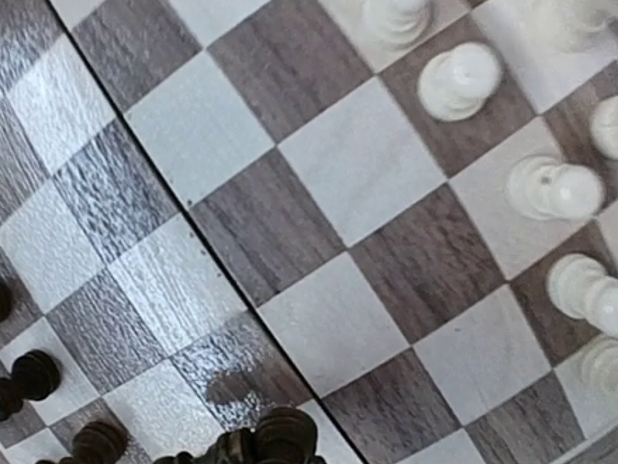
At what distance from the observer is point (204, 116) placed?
0.375 ft

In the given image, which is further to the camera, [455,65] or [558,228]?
[558,228]

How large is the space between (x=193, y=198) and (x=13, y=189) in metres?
0.058

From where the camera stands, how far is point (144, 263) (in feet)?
0.401

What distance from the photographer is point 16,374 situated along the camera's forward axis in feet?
0.390

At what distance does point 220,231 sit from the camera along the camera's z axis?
11.9 cm

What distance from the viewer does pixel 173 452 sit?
13.2cm

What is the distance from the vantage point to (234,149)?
0.115 meters

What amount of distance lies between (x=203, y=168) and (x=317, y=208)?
3.0cm

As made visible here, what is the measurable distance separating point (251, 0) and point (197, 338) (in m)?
0.089

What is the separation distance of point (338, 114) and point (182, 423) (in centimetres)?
9.7

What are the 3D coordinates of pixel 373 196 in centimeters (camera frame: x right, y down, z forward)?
(1.6, -0.9, 11.4)

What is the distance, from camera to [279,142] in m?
0.114

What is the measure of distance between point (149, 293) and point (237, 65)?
6.4 centimetres

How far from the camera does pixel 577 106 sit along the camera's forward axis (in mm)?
107

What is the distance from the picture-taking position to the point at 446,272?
0.116 m

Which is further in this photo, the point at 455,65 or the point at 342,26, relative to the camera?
the point at 342,26

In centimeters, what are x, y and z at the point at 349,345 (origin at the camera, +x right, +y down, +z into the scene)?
(1.1, 2.9, 12.1)

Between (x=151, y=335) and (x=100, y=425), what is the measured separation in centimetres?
4.0

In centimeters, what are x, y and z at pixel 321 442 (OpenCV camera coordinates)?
(0.4, 5.9, 12.7)
